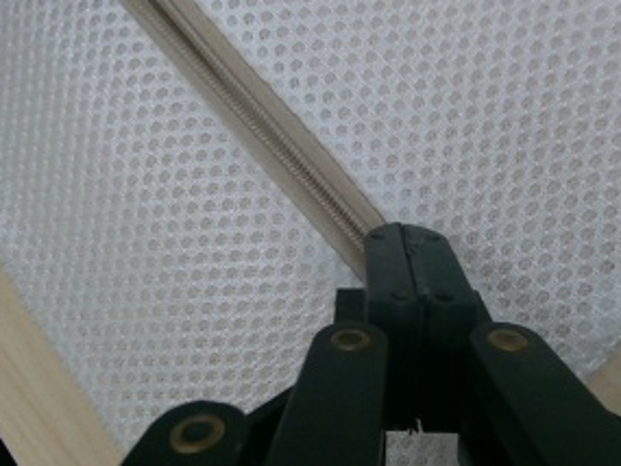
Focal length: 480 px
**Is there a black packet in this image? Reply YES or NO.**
NO

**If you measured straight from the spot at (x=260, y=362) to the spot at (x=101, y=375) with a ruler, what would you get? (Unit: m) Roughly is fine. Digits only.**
0.05

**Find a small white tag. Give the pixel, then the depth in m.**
not in the image

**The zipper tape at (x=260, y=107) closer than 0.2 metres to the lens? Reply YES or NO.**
YES

